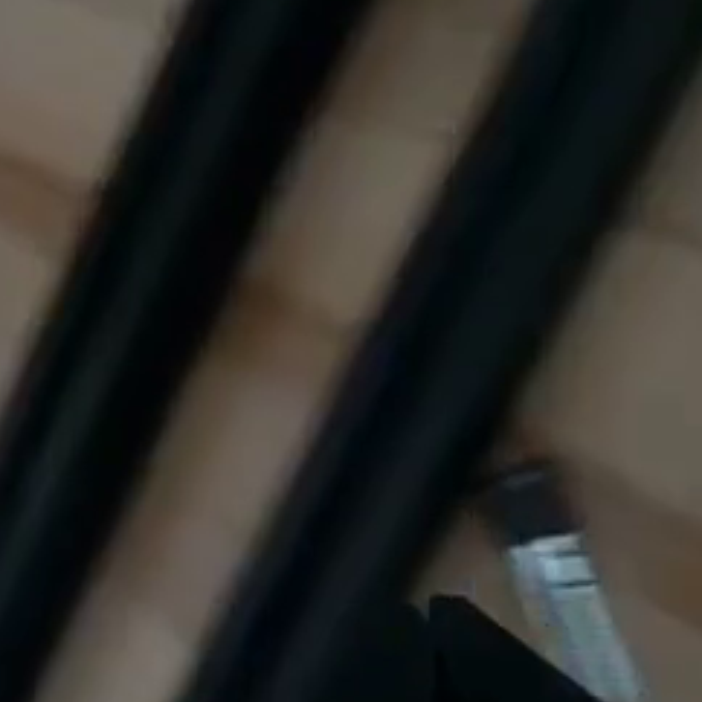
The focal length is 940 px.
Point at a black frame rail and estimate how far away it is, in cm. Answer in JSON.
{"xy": [277, 1], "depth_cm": 14.1}
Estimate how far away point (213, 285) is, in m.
0.158
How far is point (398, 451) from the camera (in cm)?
12.9
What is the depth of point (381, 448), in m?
0.130
